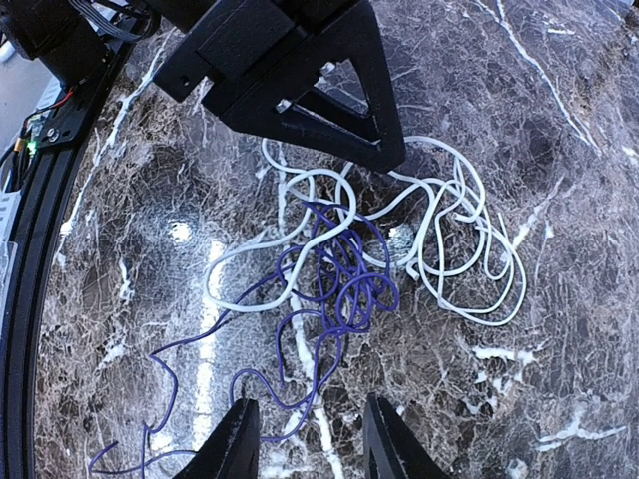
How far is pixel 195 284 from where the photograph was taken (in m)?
0.20

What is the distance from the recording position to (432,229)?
189 millimetres

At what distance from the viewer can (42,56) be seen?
220 millimetres

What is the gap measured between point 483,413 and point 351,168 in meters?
0.16

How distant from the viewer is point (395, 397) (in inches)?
6.34

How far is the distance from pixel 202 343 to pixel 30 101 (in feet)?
1.28

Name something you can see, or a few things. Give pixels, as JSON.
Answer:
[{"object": "purple strands", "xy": [344, 289]}]

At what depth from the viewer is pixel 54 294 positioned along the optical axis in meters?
0.21

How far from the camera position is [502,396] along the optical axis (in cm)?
15.2

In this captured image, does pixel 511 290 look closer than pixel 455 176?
Yes

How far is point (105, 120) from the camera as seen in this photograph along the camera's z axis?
0.26 meters

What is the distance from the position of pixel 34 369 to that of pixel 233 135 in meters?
0.24

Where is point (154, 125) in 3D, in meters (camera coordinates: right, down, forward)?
(-0.126, -0.093, 0.247)

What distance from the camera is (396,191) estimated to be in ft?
0.66

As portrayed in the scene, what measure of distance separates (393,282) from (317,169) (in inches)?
3.30

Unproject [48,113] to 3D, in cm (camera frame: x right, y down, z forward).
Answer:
(-27.9, -13.5, 27.4)

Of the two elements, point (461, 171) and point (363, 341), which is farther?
point (461, 171)

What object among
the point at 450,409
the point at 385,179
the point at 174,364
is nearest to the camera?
the point at 450,409
